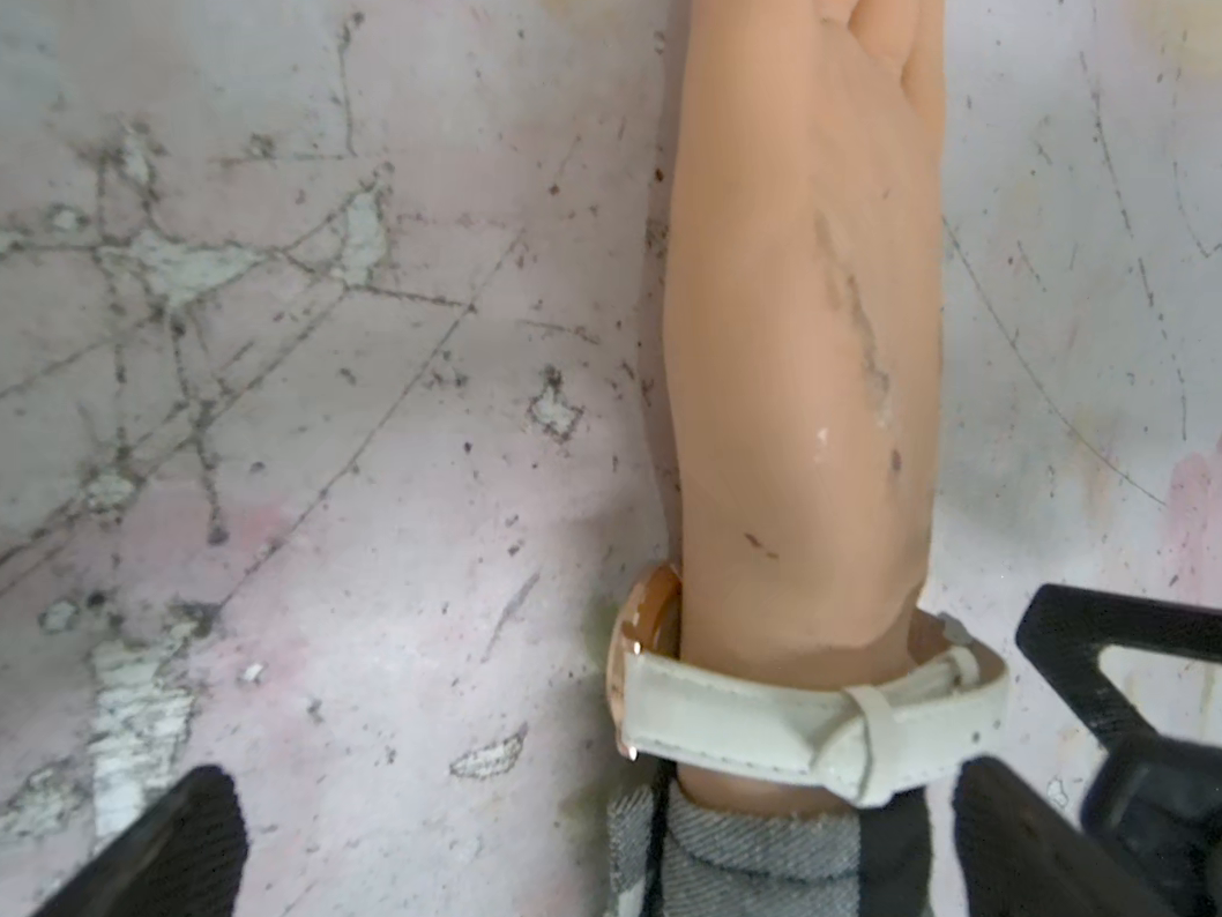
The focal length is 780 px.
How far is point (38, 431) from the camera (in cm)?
10.3
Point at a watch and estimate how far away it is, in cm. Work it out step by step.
Location: (862, 740)
Opposite edges: (607, 656), (999, 732)
Size in pixels = sqrt((999 - 607)^2 + (732 - 656)^2) = 399 px
Real size ≈ 6.6 cm
Distance from the camera = focal length * real size / size in pixels = 780 * 6.6 / 399 = 12.9 cm
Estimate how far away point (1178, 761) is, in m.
0.100
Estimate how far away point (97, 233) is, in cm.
10.4
